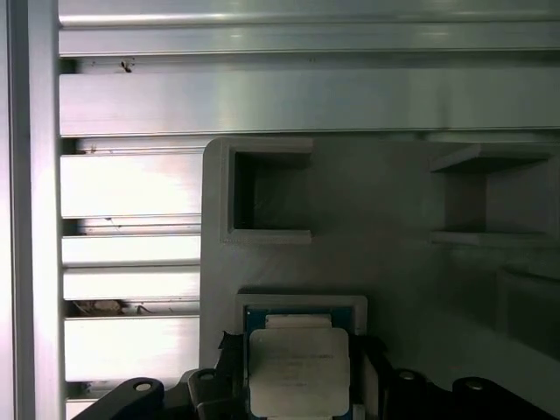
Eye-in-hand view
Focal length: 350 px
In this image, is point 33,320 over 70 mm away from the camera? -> yes
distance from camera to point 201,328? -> Roughly 163 mm from the viewpoint.
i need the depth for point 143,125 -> Around 169 mm.
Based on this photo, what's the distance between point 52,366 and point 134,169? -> I get 105 mm.
